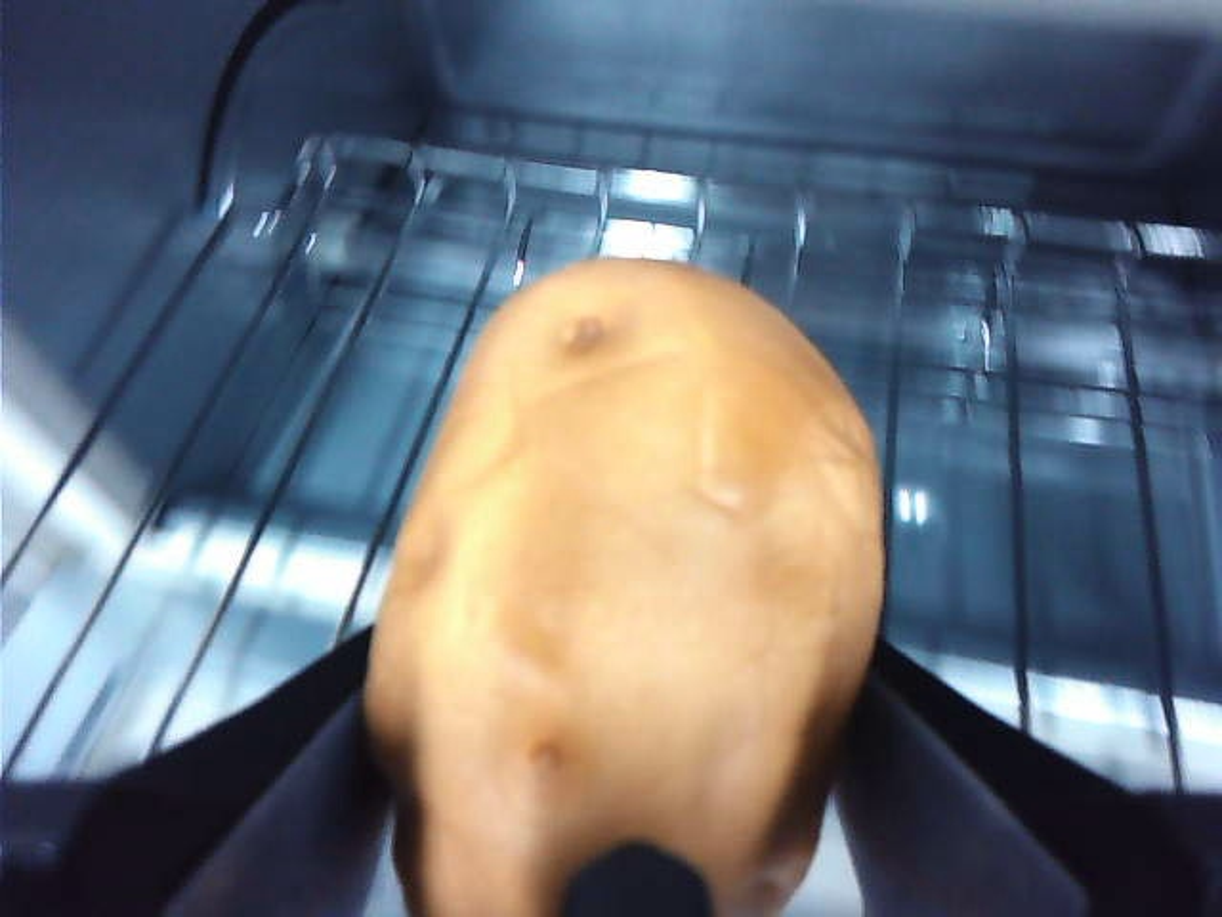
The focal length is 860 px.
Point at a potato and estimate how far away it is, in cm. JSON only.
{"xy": [625, 629], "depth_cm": 7.8}
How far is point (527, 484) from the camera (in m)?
0.082
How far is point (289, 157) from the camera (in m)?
0.235
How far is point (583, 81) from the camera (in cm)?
30.7
